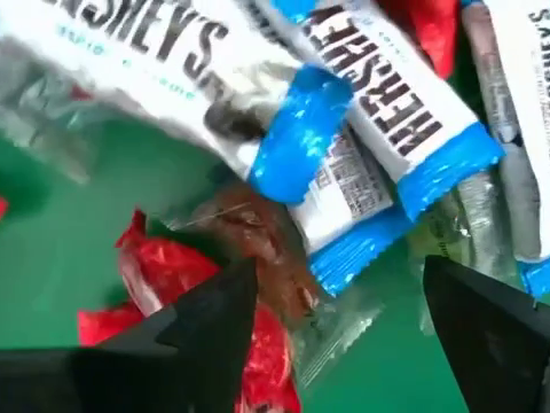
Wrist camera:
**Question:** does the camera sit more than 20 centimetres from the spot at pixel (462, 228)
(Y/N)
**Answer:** N.

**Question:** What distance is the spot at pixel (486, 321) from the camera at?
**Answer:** 7.2 centimetres.

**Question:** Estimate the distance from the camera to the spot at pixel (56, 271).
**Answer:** 14.4 centimetres.

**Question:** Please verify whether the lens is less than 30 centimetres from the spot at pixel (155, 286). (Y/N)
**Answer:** Y.

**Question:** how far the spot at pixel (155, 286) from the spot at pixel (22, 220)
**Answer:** 5.9 centimetres.

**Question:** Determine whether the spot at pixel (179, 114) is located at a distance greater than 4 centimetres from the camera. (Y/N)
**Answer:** Y.

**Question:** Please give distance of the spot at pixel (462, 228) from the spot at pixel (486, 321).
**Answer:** 4.2 centimetres.

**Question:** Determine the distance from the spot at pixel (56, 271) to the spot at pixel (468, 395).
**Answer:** 14.0 centimetres.

